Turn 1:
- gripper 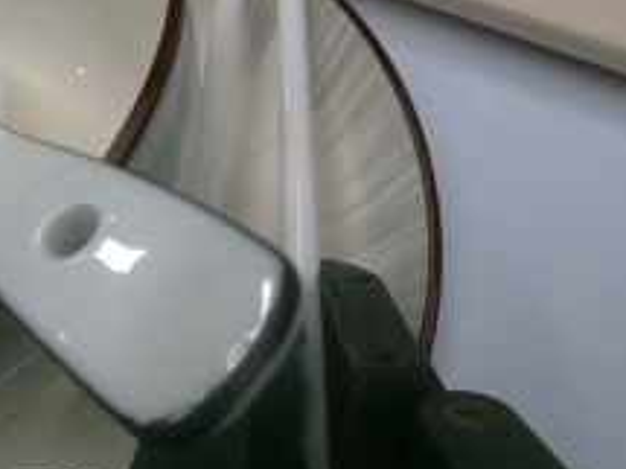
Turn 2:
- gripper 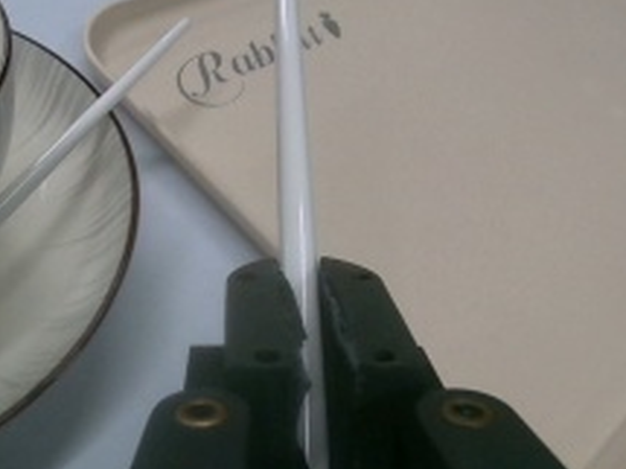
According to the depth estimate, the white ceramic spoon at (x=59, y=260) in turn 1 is 53 millimeters from the camera.
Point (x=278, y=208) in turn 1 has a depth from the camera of 138 millimeters.
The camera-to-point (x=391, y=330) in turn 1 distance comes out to 82 millimeters.
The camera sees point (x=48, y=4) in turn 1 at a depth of 120 millimeters.
